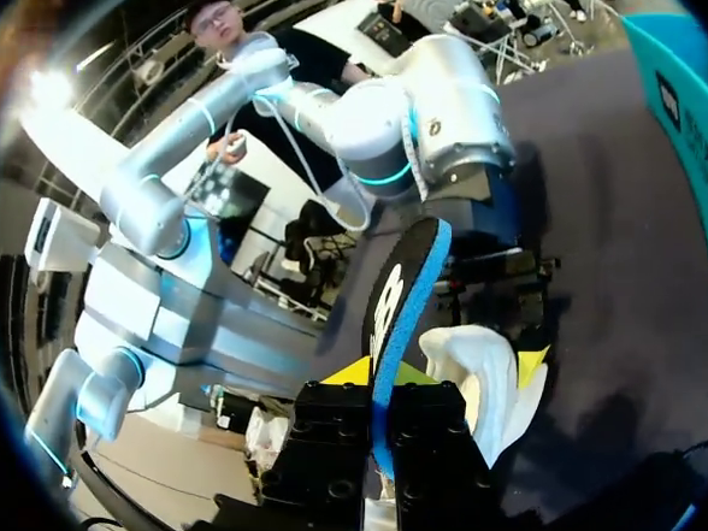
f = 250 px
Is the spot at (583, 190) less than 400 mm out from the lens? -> Yes.
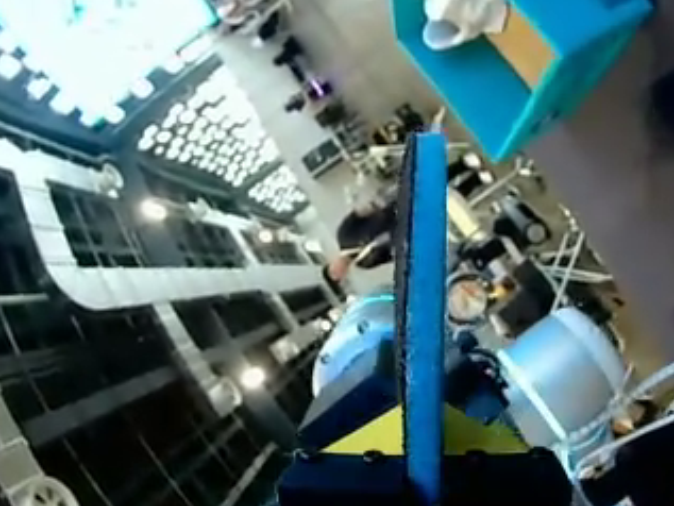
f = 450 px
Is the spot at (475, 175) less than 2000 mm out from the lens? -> No.
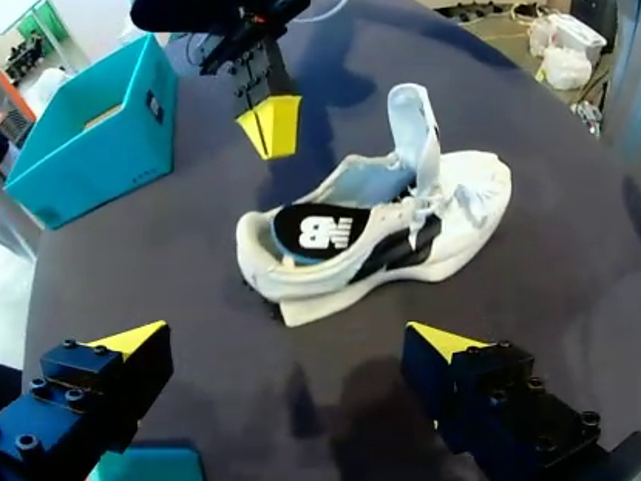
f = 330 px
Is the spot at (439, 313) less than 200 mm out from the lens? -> No.
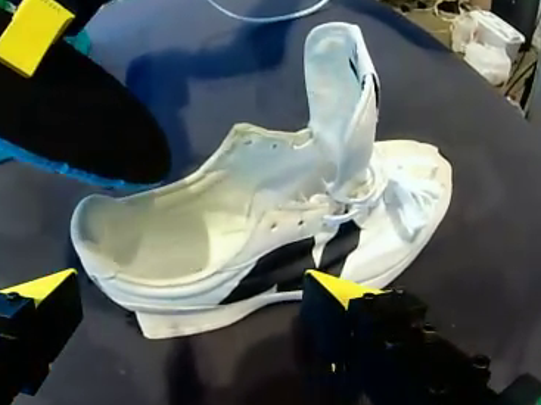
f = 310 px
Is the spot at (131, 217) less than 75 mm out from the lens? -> No.
